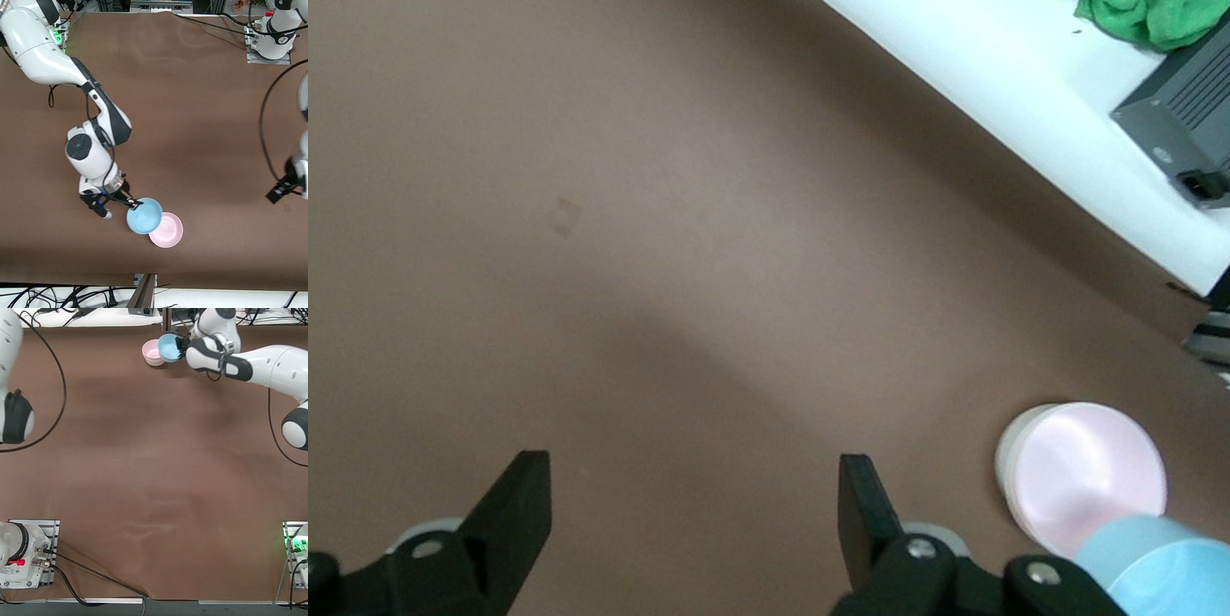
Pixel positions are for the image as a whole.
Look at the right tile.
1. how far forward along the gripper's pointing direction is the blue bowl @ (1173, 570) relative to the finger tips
24 cm
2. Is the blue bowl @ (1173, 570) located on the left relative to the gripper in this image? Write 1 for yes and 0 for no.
0
